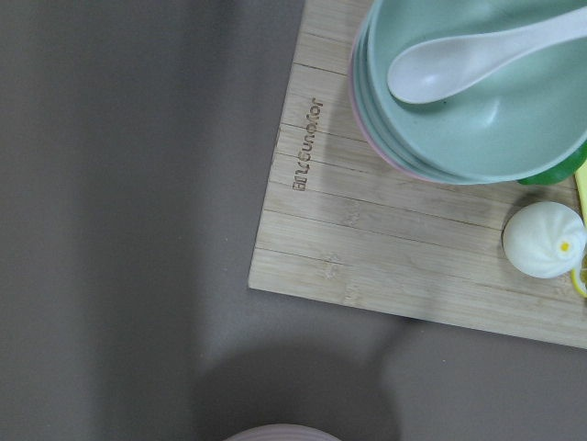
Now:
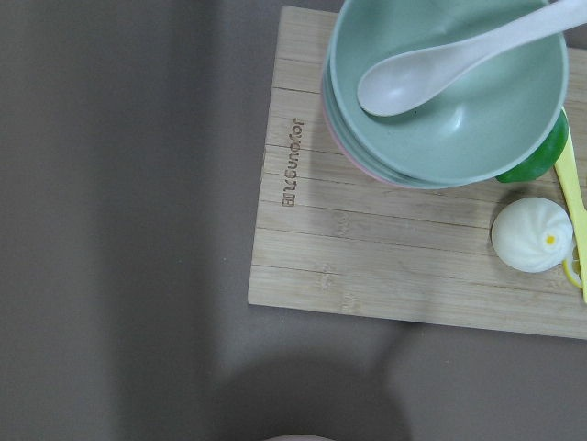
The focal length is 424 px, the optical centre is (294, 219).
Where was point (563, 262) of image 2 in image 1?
[572, 270]
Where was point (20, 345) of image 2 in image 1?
[5, 313]
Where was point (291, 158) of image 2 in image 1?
[306, 140]
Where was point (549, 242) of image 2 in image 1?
[563, 248]
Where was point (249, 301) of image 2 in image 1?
[250, 285]
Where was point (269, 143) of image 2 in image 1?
[284, 122]
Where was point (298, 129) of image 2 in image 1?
[316, 109]
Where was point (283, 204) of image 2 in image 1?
[294, 187]
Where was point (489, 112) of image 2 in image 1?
[521, 109]
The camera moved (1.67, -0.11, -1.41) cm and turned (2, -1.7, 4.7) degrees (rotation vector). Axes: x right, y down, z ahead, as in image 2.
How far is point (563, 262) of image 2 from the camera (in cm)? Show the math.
Match in image 1: (572, 270)
Lens distortion: small
Corrected for the turn = (572, 270) rotated by (-2, 1.7, -4.7) degrees = (595, 262)
Disparity in x = 595 - 563 = 32 px
Pixels from centre = 595 - 294 = 301 px
Depth = (focal length * move right - pixels from centre * move ahead) / disparity = (424 * 1.67 - 301 * (-1.41)) / 32 = (708.08 - (-424.41)) / 32 = 1132.49 / 32 = 35.4 cm
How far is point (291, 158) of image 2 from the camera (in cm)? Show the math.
Match in image 1: (306, 140)
Lens distortion: small
Corrected for the turn = (306, 140) rotated by (-2, 1.7, -4.7) degrees = (313, 154)
Disparity in x = 313 - 291 = 22 px
Pixels from centre = 313 - 294 = 19 px
Depth = (focal length * move right - pixels from centre * move ahead) / disparity = (424 * 1.67 - 19 * (-1.41)) / 22 = (708.08 - (-26.79)) / 22 = 734.87 / 22 = 33.4 cm
